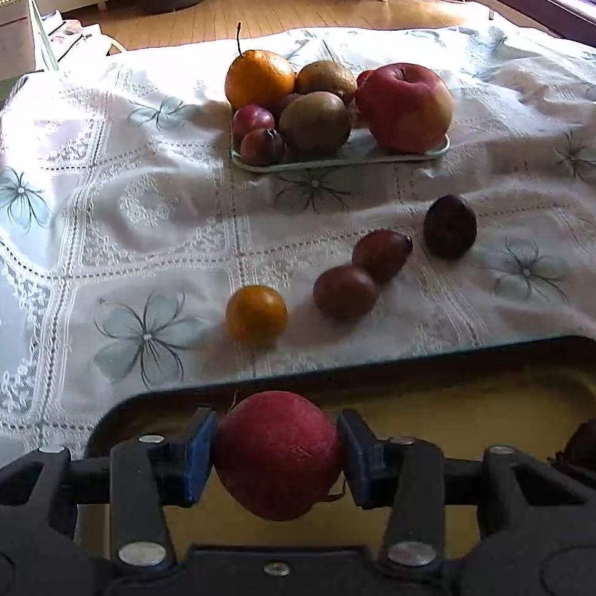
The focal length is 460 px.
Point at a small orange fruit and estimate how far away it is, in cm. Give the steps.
Location: (255, 309)
Edges: (225, 316), (287, 316)
Apparent size = 287 − 225 = 62 px
Real size ≈ 3.7 cm
Depth = focal length × real size / apparent size = 460 × 3.7 / 62 = 27.5 cm
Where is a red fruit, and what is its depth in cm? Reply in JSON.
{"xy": [275, 448], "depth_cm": 12.0}
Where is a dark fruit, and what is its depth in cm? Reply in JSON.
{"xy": [449, 221], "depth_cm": 30.3}
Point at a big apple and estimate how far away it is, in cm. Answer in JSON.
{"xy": [405, 105], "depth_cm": 31.4}
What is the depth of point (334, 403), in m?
0.25
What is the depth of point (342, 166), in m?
0.35
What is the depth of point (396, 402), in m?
0.25
